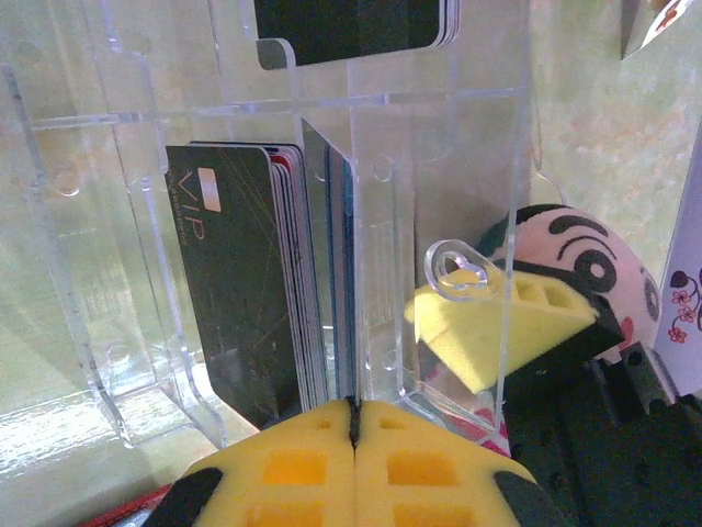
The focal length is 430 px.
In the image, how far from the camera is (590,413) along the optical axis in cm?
15.6

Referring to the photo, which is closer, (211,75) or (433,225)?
(211,75)

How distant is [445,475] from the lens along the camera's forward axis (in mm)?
68

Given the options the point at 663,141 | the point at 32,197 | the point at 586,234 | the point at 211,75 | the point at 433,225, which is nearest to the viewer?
the point at 32,197

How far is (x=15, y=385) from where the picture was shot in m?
0.14

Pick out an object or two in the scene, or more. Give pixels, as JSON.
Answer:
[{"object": "round-faced plush", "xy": [581, 265]}, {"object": "black VIP card", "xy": [225, 298]}]

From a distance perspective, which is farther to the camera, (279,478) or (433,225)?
(433,225)

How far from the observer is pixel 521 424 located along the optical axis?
0.18 m

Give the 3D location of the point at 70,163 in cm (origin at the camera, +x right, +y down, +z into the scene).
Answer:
(-8.8, -3.1, 13.4)

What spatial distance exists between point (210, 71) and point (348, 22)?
0.225 feet

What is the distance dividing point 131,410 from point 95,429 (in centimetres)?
1.3

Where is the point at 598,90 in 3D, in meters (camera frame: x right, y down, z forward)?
(0.170, -0.119, 0.293)

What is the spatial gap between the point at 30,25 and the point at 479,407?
0.678 feet

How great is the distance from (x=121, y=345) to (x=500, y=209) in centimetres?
21.2

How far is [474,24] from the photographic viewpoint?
0.21 metres

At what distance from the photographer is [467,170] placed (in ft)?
0.78

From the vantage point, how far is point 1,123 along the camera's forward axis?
12.2 centimetres

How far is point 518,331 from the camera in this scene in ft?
0.50
